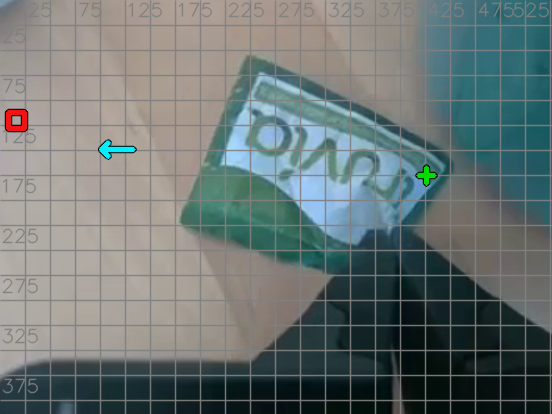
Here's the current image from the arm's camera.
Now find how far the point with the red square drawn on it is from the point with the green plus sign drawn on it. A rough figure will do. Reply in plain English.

Around 92 millimetres.

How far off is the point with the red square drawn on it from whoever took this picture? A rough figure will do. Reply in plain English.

That's 124 millimetres.

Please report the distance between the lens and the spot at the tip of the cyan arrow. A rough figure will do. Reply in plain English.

The camera is 121 millimetres from the spot at the tip of the cyan arrow.

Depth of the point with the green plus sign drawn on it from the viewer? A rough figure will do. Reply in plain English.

Depth: 111 millimetres.

